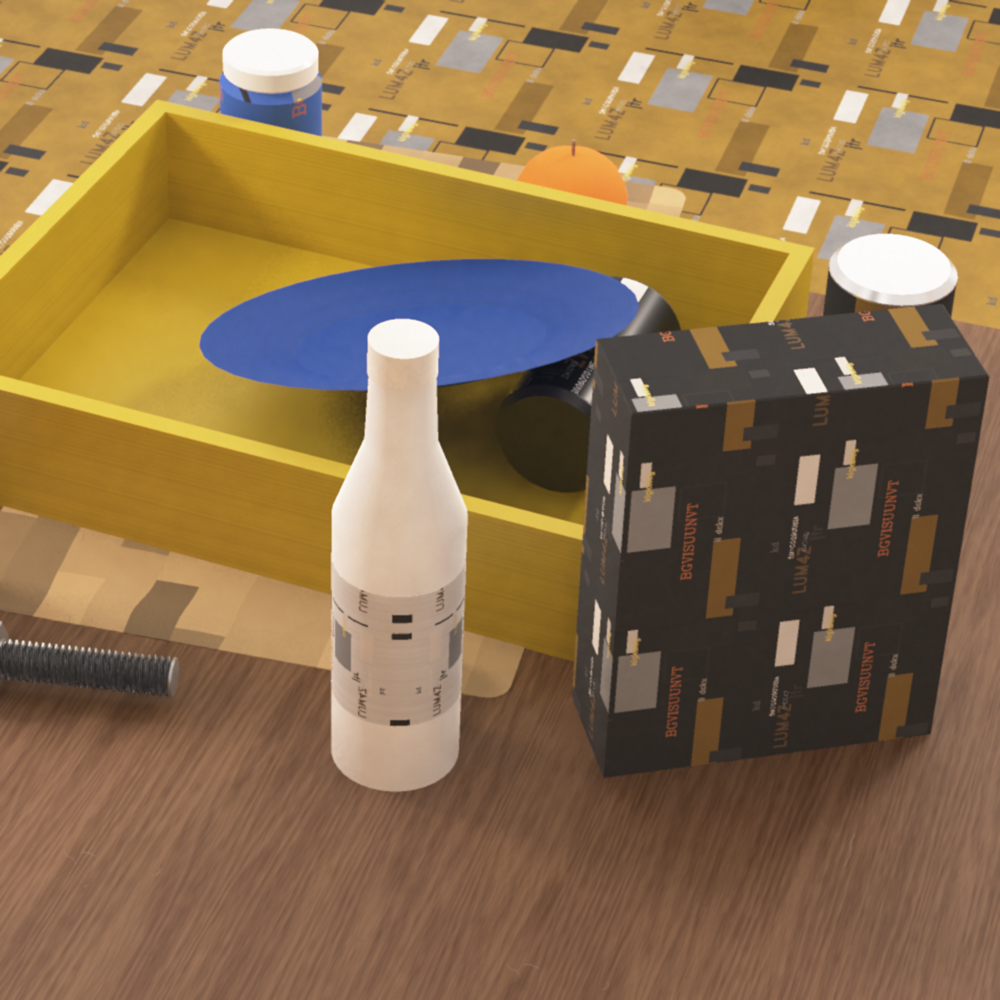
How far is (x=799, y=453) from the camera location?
4.192ft

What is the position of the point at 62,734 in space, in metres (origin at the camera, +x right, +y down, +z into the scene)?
(-0.206, 0.110, 1.379)

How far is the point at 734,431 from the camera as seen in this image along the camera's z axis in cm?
126.2

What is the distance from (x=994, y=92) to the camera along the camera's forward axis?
333.5cm

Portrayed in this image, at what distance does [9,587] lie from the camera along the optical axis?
1.46 metres

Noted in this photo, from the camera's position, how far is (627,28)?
3.43 meters

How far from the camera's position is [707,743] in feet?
4.49

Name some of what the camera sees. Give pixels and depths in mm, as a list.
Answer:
- bolt (87, 667): 1387 mm
- box (772, 535): 1302 mm

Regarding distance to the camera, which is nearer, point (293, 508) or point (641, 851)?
point (641, 851)

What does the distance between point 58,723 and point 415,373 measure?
278 mm

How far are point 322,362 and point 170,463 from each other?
0.374ft

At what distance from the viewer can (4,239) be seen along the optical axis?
3005 millimetres

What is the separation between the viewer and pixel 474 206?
1663 millimetres

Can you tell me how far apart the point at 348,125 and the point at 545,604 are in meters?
1.87

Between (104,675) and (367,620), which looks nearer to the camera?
(367,620)

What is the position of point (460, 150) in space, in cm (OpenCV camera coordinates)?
(-4.3, -38.0, 318.5)

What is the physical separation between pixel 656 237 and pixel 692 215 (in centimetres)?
147.6

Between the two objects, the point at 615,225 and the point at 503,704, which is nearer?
the point at 503,704
